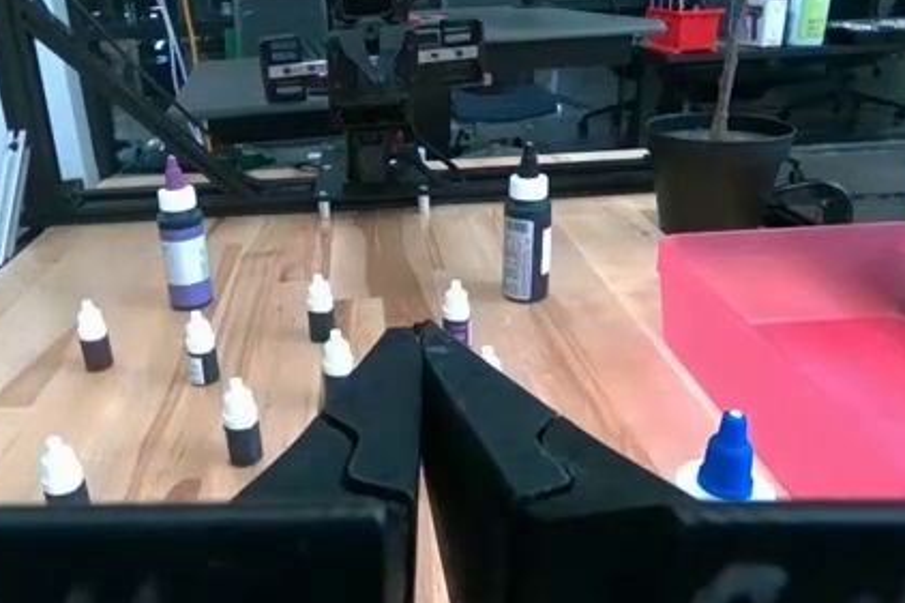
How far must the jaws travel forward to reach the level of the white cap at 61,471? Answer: around 16.6 centimetres
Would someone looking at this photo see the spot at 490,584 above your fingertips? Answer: no
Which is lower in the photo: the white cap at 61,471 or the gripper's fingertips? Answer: the white cap at 61,471
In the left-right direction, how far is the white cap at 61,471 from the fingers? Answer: left 14.9 centimetres
